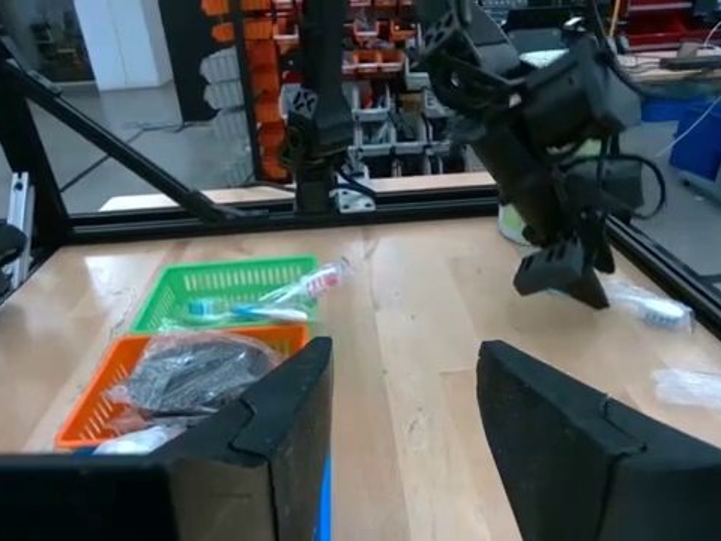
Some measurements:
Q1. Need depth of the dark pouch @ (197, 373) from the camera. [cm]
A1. The camera is 32.7 centimetres from the dark pouch @ (197, 373).

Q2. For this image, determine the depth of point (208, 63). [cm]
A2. Approximately 260.4 centimetres.

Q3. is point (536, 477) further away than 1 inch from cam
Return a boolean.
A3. True

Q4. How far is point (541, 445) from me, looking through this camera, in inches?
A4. Approximately 3.0 inches.

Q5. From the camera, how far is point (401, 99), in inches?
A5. It's about 86.7 inches away.

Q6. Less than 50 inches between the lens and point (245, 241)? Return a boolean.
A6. True

